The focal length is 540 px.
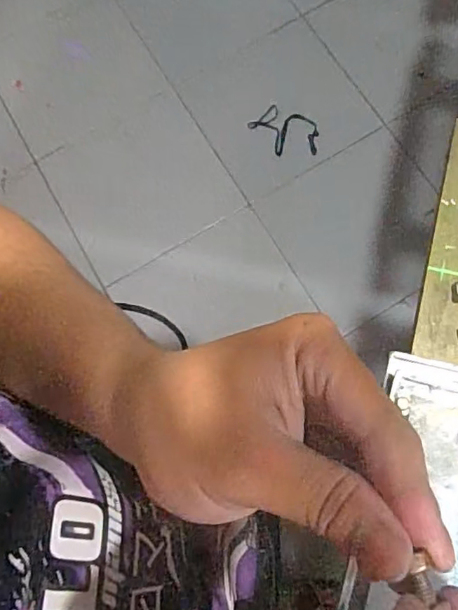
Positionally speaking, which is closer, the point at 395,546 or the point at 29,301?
the point at 395,546

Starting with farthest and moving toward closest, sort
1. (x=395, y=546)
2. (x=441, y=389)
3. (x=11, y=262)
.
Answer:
(x=11, y=262) → (x=441, y=389) → (x=395, y=546)

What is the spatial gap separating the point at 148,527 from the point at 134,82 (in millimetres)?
1558

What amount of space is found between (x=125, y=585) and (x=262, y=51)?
4.914 feet

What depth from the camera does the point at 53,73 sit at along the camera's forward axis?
5.924ft

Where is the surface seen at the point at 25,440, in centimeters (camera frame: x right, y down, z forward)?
(-7.8, 5.5, 23.3)

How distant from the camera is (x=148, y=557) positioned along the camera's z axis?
0.224 m

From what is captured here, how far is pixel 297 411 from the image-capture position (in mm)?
161

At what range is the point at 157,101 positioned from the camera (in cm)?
150.2

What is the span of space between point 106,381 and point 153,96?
144.4 cm

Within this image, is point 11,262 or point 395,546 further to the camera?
point 11,262

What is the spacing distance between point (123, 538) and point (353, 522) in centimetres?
11.3

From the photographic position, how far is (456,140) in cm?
29.9

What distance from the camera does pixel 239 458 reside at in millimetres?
144

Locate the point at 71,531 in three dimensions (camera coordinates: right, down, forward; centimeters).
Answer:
(-5.5, 8.4, 21.0)

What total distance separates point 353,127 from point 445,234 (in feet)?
4.024

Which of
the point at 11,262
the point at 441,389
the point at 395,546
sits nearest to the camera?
the point at 395,546

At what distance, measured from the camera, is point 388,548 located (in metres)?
0.135

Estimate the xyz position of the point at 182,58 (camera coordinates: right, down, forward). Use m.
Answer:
(-0.116, -0.717, 1.592)

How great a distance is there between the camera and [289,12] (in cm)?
158.4

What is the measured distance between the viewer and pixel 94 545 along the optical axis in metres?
0.213

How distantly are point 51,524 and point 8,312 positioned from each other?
83mm
